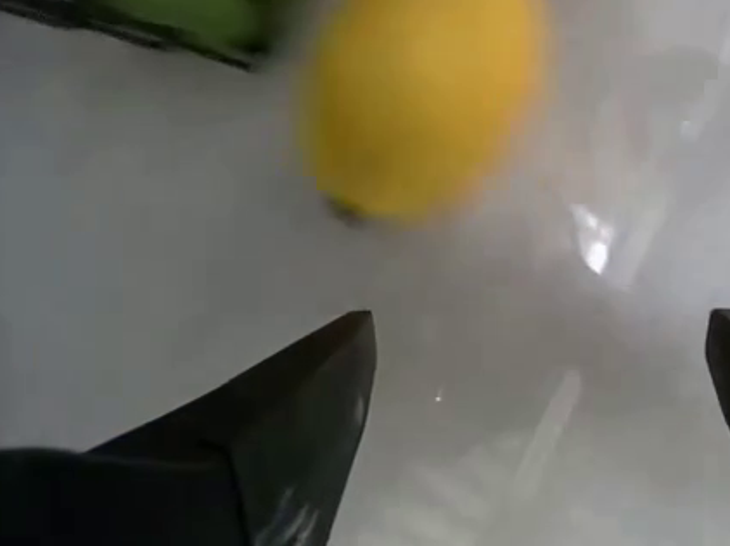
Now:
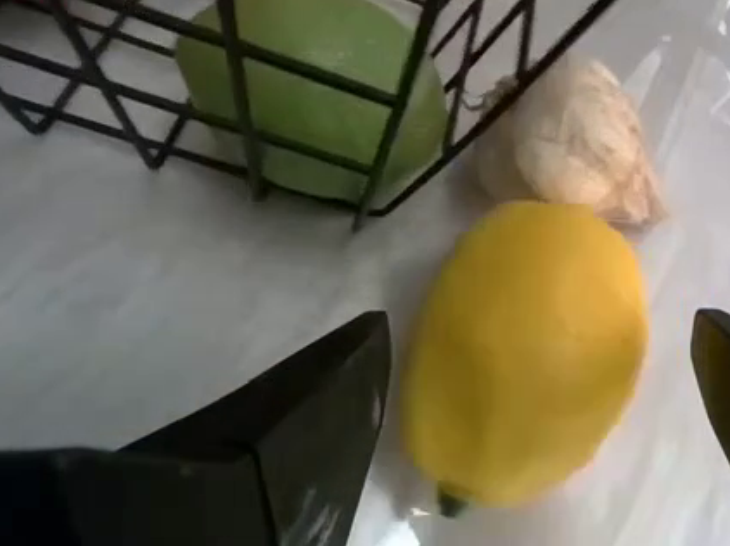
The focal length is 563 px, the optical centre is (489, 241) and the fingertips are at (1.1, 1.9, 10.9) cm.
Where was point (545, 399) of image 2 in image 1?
[396, 124]
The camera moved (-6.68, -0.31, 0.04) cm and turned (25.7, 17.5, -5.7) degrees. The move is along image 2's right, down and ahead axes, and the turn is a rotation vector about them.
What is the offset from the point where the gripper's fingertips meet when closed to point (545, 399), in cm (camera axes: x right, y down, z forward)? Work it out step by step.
In image 1: (396, 124)
Lens distortion: small
Without the rotation = (396, 124) rotated by (-25.7, -17.5, 5.7) degrees = (201, 365)
Shift in x = 201 - 545 = -344 px
Pixels from centre = 201 - 489 = -288 px
Depth = (focal length · move right - pixels from centre · move ahead) / shift = (563 · (-6.68) - (-288) · 0.04) / (-344) = (-3760.84 - (-11.52)) / (-344) = -3749.32 / (-344) = 10.9 cm
Right of the camera = (x - centre x) · depth / focal length = (545 - 489) · 10.9 / 563 = 1.1 cm
Down from the camera = (y - centre y) · depth / focal length = (399 - 241) · 10.9 / 563 = 3.1 cm
From the fingertips = (right, down, depth) - fingertips = (1.1, 3.1, 10.9) - (1.1, 1.9, 10.9) = (0.0, 1.2, 0.0) cm
Between the fingers? maybe
